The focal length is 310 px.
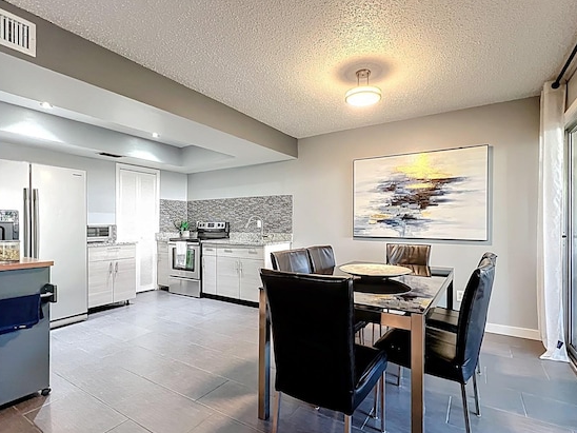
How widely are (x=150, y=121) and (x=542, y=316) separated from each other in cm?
404

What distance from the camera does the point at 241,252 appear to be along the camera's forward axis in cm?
454

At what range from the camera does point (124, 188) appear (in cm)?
527

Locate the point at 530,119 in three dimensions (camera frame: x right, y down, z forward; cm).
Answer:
(243, -97, 304)

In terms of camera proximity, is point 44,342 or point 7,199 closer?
point 44,342

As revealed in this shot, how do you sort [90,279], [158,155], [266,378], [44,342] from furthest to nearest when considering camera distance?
[158,155] → [90,279] → [44,342] → [266,378]

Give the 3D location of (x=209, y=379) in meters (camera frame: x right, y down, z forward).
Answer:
(-0.59, 1.22, 2.36)

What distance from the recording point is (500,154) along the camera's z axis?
318cm

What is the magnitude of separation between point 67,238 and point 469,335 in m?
4.16

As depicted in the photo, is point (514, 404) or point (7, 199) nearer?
point (514, 404)

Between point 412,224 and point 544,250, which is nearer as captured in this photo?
point 544,250

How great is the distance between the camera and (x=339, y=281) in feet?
4.03

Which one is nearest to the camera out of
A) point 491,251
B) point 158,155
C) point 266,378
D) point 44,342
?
point 266,378

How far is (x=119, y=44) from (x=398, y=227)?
10.5 ft

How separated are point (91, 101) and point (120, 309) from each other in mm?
2871

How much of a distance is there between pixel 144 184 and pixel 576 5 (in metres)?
5.67

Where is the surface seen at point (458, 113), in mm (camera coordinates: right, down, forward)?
(1888, -1142, 3402)

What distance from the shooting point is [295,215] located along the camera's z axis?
4678 mm

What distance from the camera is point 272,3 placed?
1.82 m

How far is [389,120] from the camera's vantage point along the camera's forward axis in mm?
3776

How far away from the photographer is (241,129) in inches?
142

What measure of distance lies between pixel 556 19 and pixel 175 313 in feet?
14.9

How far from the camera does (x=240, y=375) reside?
2.41m
